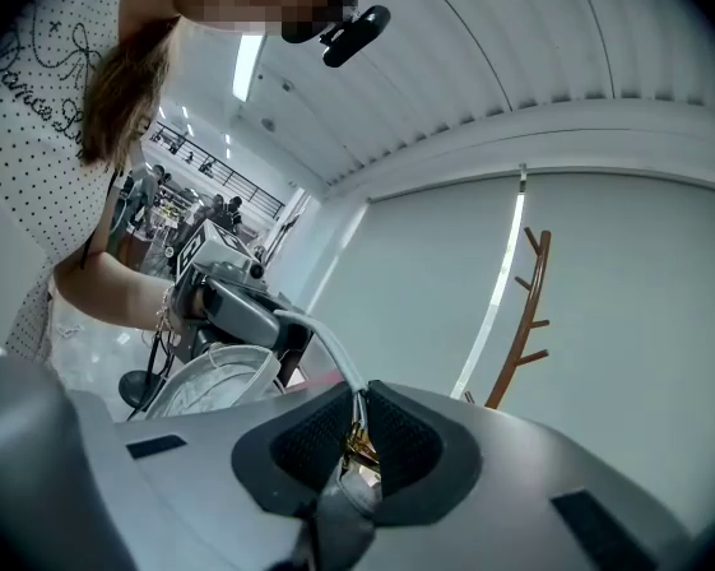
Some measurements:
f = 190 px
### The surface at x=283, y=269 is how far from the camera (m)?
2.90 m.

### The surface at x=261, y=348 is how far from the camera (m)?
0.14 m.

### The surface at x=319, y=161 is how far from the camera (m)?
2.42 m.

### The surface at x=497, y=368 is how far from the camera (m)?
0.69 m.

